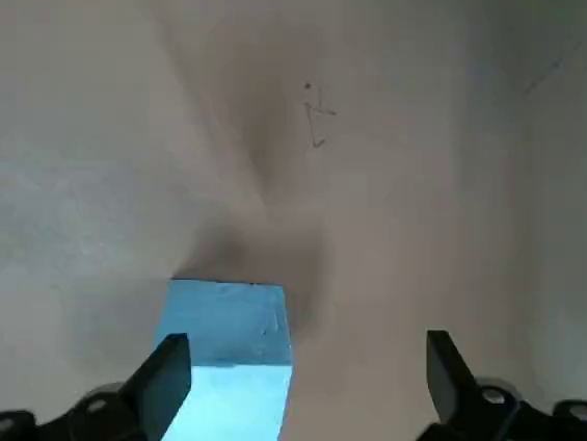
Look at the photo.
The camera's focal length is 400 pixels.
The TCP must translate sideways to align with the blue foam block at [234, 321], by 1.6 in to the left.
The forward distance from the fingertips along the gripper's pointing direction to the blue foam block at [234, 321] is 1.4 in.
